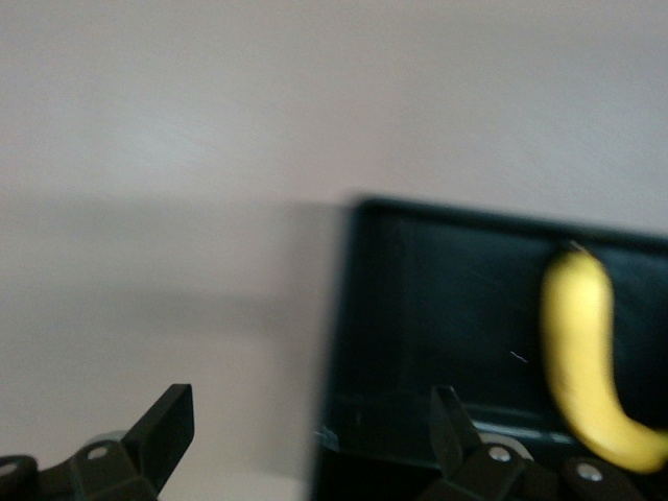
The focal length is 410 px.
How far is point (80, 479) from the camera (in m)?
0.094
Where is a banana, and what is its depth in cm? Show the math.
Position in the image: (576, 302)
Endpoints: (553, 262), (630, 469)
Span in pixels = √((630 - 553)² + (469 - 262)²) = 221 px
True span ≈ 17.1 cm
Depth = focal length × true span / span in pixels = 410 × 17.1 / 221 = 31.7 cm
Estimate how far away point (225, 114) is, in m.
0.320
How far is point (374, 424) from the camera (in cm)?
35.3
